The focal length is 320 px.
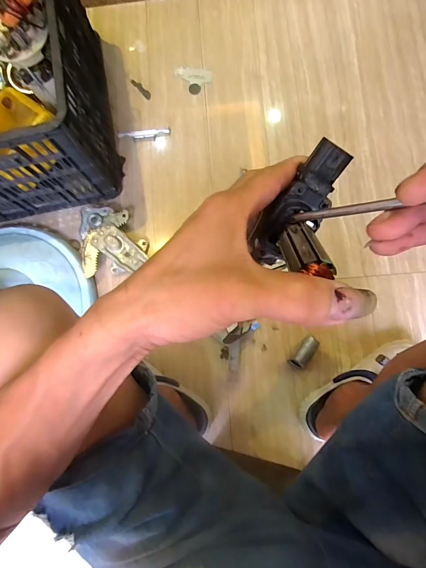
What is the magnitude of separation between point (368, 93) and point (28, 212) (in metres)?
0.87

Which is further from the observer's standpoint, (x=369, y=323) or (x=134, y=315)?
(x=369, y=323)

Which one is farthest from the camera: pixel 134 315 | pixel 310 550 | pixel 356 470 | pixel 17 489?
pixel 356 470

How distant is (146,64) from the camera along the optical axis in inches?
32.38

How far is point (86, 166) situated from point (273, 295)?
0.61m

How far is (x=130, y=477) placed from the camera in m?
0.30

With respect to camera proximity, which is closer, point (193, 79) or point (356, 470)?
point (356, 470)

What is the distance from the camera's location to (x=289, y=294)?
0.14 metres

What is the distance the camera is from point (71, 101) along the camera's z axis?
1.873ft

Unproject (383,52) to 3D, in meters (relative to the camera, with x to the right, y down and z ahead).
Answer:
(0.417, -0.568, 0.792)

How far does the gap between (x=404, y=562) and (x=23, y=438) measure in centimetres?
34.0

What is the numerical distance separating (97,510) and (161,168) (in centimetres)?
69.3

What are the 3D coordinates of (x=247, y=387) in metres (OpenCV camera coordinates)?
(0.074, 0.220, 0.690)

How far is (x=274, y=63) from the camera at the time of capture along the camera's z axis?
0.80 meters

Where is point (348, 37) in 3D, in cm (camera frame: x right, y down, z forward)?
(33.7, -61.0, 80.2)

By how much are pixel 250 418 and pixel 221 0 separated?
1.02 metres

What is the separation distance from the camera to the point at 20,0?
53.7 cm

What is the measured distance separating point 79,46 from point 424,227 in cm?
79.3

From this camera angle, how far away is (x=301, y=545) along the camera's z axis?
1.097 ft

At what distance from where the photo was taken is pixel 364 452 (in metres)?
0.37

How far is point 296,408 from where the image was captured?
672 mm

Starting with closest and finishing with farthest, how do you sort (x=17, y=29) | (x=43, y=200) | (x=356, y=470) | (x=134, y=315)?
1. (x=134, y=315)
2. (x=356, y=470)
3. (x=17, y=29)
4. (x=43, y=200)

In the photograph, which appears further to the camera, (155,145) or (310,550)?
(155,145)
